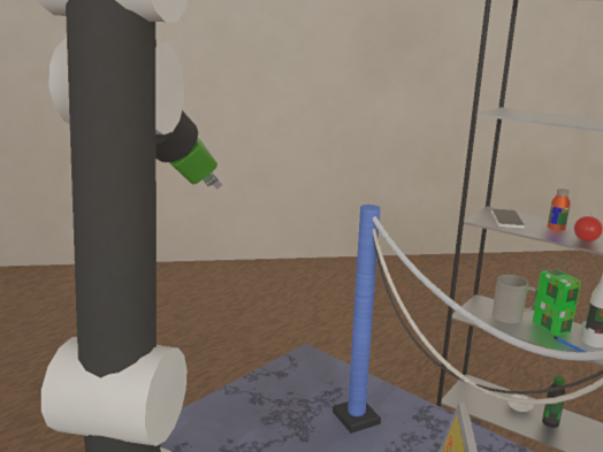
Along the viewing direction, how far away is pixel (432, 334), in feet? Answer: About 9.2 feet.
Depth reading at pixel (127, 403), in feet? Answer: About 2.0 feet.
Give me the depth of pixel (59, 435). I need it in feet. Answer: About 6.9 feet.
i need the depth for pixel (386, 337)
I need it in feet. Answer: About 9.1 feet.
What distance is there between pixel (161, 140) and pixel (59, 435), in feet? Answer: About 5.5 feet.
